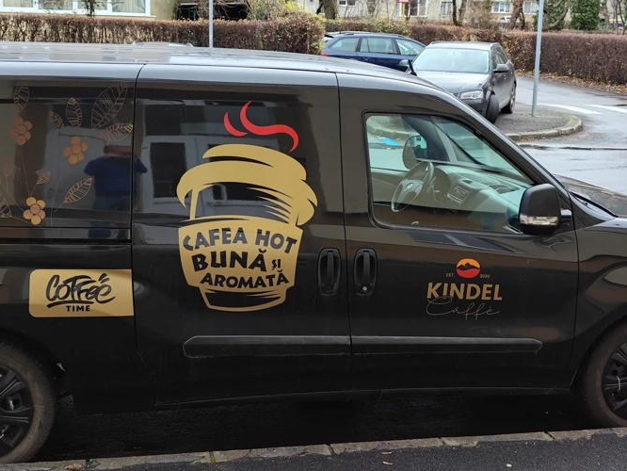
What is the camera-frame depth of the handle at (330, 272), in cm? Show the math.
Opposite edges: (329, 248), (329, 295)
True size across the line of sight ≈ 20.6 cm
Apparent size = 295 - 248 = 47 px
Focal length ≈ 950 px
Depth = focal length · true size / apparent size = 950 · 20.6 / 47 = 416.4 cm
